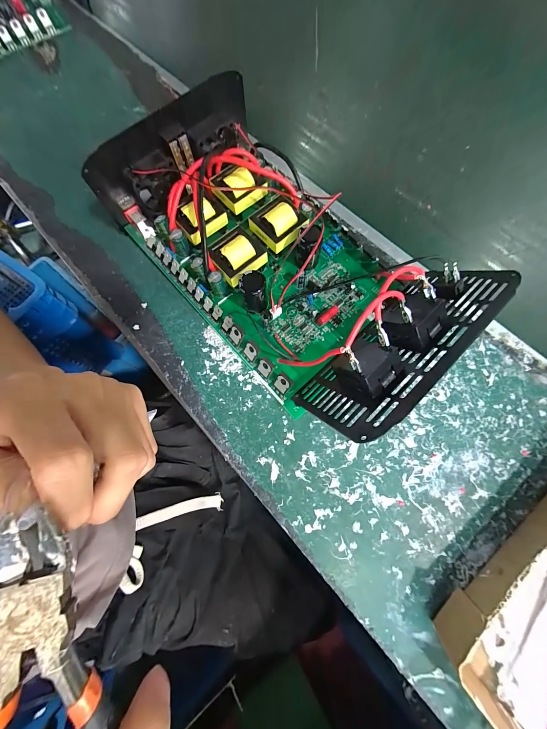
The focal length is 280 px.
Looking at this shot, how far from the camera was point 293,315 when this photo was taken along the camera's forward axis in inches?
11.16

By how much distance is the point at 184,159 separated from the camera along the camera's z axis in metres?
0.289

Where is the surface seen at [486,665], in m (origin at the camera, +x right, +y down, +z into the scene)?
(0.154, 0.219, 0.201)

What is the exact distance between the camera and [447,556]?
0.223 m

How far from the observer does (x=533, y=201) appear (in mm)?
966

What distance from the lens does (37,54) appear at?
1.401ft

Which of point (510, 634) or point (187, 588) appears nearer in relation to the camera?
point (510, 634)

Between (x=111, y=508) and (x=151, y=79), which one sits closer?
(x=111, y=508)

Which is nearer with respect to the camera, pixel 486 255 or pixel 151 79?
pixel 151 79

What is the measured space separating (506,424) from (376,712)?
728mm

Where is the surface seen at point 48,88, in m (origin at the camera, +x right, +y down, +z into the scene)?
(-0.330, -0.405, 0.406)

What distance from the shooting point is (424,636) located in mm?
209

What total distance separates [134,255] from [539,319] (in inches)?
55.80

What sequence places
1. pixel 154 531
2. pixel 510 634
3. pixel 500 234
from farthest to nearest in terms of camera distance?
pixel 500 234, pixel 154 531, pixel 510 634

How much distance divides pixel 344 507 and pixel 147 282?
301 mm

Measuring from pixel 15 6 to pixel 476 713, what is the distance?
988 mm

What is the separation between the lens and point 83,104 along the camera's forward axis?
39.6 centimetres

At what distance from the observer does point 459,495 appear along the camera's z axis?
0.769 feet

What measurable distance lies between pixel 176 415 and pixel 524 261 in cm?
138.4

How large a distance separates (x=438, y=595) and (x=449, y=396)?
159 mm

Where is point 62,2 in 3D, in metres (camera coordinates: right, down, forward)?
(-0.359, -0.615, 0.470)

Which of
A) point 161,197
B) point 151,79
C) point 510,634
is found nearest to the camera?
point 510,634

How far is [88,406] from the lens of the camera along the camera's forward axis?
0.122m
